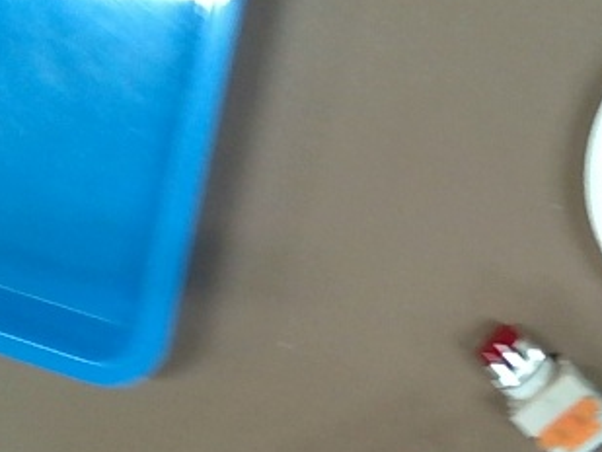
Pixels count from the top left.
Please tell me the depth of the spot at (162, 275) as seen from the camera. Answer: Roughly 0.385 meters.
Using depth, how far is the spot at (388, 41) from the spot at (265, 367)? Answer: Around 0.183 meters, point to point.
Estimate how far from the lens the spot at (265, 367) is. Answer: Looks like 0.417 meters.
